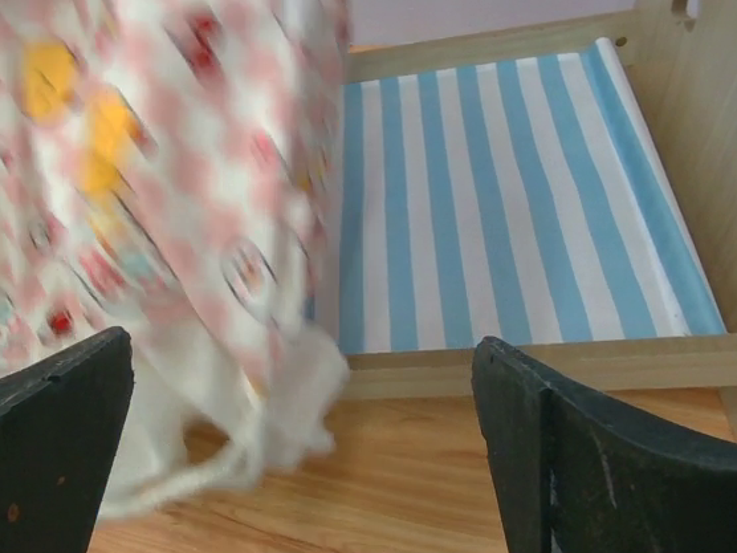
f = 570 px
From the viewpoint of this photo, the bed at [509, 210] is 0.478 metres away.
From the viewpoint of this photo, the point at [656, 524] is 0.068 metres away.
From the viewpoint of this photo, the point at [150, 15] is 0.191 metres away.
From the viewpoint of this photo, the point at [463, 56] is 0.582 metres away.
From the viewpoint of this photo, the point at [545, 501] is 0.100 metres away.
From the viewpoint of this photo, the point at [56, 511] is 0.101 metres away.
